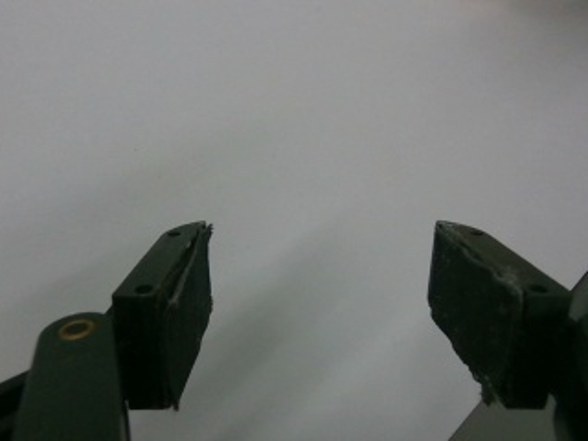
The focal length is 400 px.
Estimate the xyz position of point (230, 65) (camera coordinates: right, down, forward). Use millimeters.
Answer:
(-33, -80, 204)

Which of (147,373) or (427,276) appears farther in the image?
(427,276)

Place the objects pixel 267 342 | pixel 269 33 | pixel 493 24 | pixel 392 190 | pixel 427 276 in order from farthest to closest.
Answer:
pixel 493 24 > pixel 269 33 > pixel 392 190 > pixel 427 276 > pixel 267 342

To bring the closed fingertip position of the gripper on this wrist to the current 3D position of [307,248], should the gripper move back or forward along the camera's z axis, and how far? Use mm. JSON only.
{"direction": "forward", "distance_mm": 44}

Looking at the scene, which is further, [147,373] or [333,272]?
[333,272]

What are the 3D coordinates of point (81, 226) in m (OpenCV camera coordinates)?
(-0.077, 0.002, 0.142)

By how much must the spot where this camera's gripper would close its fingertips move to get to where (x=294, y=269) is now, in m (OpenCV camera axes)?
(-0.008, 0.012, 0.038)

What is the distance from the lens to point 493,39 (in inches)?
10.80

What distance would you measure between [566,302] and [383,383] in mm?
82

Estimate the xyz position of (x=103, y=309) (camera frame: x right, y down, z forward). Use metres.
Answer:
(-0.062, 0.029, 0.128)

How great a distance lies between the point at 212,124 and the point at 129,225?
0.062 metres

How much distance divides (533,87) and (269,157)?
18.9 cm

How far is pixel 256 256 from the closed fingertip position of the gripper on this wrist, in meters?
0.044

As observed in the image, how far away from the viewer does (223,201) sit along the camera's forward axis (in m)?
0.160

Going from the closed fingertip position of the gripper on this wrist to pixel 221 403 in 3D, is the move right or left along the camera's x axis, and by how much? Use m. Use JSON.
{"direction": "left", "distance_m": 0.031}

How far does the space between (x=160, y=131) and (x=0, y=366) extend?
4.10 inches

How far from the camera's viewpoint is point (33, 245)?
0.135m

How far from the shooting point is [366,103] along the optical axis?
21.0 centimetres

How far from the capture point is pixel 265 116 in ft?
0.622

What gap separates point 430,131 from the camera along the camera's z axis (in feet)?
0.689

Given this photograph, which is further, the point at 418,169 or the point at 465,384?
the point at 418,169

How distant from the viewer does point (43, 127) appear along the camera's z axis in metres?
0.161

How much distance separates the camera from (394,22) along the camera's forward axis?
0.850ft

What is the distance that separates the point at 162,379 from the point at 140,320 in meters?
0.011

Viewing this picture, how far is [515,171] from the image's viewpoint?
0.679 feet

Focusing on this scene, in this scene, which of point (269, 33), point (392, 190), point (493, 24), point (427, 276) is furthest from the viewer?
point (493, 24)

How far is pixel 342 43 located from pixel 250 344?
18.4cm
